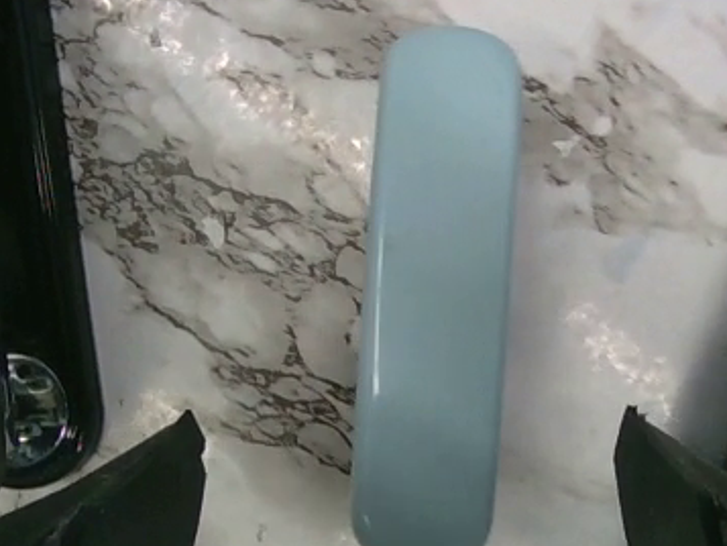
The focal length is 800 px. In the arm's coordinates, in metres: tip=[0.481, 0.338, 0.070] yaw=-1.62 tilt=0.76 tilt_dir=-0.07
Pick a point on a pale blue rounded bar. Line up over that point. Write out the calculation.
Pale blue rounded bar: pixel (436, 298)
Where the gripper would land: (408, 437)
Offset right in the image ≈ 0.006 m
Offset up in the image ≈ 0.026 m
Image right, in the arm's axes = (cos(yaw), sin(yaw)) = (cos(-1.62), sin(-1.62)) = (-0.049, -0.999)
Image up, in the arm's axes = (-sin(yaw), cos(yaw)) = (0.999, -0.049)
Move = offset right * image right + offset up * image up = 0.006 * (-0.049, -0.999) + 0.026 * (0.999, -0.049) = (0.026, -0.007) m
Target = tip + move = (0.481, 0.338) + (0.026, -0.007) = (0.507, 0.331) m
Length of the move = sqrt(0.026^2 + (-0.007)^2) = 0.027 m
Lined up before the move (within 0.02 m)? 0.027 >= 0.02, so no
